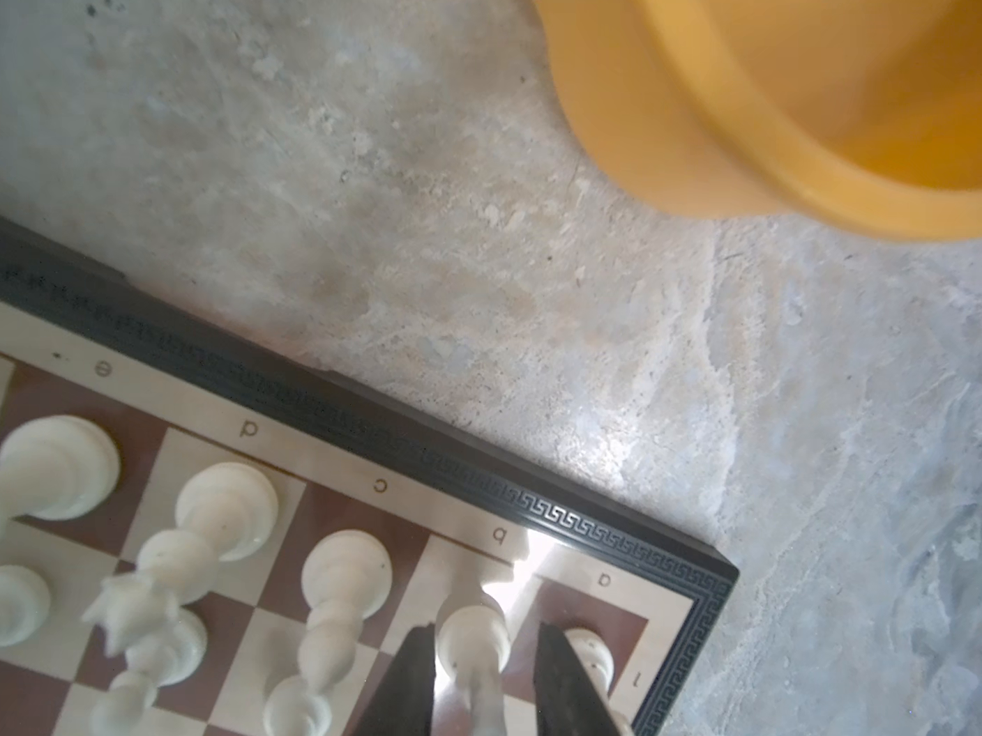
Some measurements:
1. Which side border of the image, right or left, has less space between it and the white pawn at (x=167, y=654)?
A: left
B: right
A
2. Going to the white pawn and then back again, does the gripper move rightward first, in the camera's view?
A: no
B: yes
A
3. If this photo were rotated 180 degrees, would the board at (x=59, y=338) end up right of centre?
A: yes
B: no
A
